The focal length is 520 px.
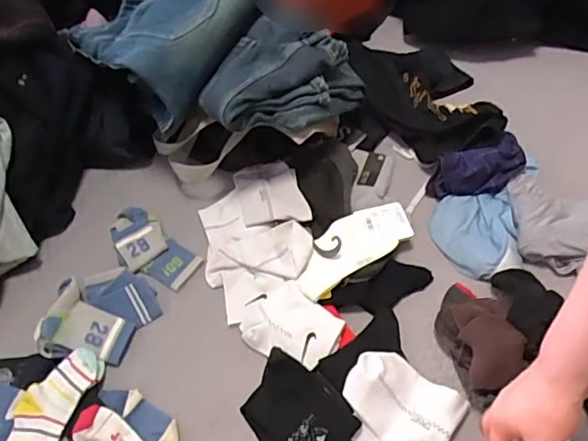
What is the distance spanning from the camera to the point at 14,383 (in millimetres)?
673

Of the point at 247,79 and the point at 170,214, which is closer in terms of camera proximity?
the point at 247,79

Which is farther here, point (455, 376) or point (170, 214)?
point (170, 214)

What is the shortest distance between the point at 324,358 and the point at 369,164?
0.35 metres

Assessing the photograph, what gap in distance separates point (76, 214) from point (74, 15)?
36.9 cm

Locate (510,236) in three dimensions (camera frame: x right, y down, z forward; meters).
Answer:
(0.313, 0.024, 0.748)

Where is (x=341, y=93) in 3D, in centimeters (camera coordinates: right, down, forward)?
(7.6, -20.3, 82.5)

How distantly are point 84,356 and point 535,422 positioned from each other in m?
0.53

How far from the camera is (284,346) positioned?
2.181 ft

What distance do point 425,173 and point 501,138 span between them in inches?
5.44

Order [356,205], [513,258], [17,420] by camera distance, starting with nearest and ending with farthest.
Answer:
[17,420], [513,258], [356,205]

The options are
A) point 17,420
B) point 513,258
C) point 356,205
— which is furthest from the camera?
point 356,205

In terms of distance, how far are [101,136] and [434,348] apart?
61.6 cm

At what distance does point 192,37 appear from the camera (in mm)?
748

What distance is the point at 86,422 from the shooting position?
61.8 cm

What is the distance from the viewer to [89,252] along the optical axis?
2.639ft

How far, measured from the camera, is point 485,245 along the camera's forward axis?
0.74 meters

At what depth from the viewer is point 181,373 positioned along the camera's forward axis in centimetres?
67.7

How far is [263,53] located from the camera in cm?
75.6

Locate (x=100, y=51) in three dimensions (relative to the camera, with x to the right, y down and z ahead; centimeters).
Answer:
(-29.7, -26.0, 79.4)

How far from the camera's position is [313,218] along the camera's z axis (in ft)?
2.50

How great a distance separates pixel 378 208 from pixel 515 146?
0.22 meters
